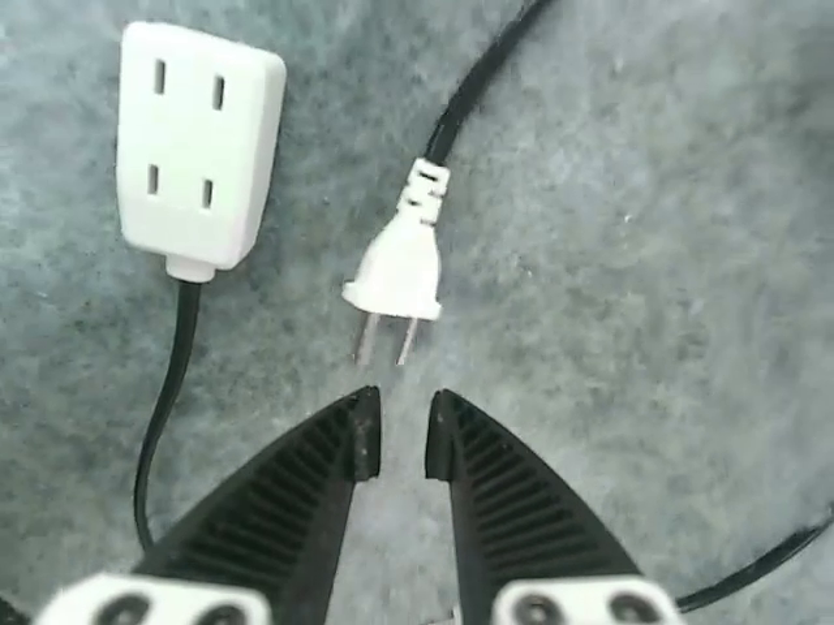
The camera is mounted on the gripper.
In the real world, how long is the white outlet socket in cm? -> 5.7
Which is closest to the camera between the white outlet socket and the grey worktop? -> white outlet socket
